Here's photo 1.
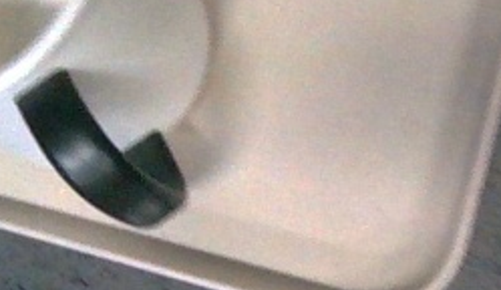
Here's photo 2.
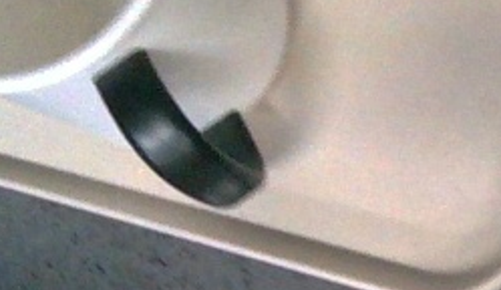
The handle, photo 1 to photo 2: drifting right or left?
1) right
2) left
1
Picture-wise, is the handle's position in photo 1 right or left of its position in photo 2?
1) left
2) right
1
